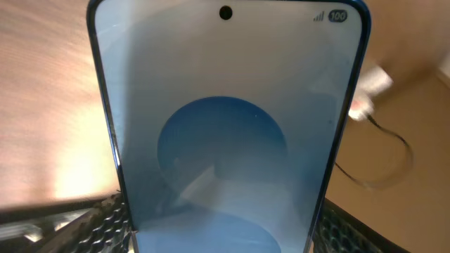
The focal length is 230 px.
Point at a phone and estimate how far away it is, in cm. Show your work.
Pixel: (227, 73)
Opposite edges: (108, 126), (343, 126)
Span in pixels = 343 - 108 = 235 px
Physical span ≈ 7.7 cm
Depth = focal length · physical span / span in pixels = 230 · 7.7 / 235 = 7.5 cm
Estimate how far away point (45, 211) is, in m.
0.38
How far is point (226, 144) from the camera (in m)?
0.08
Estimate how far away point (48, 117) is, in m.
0.21
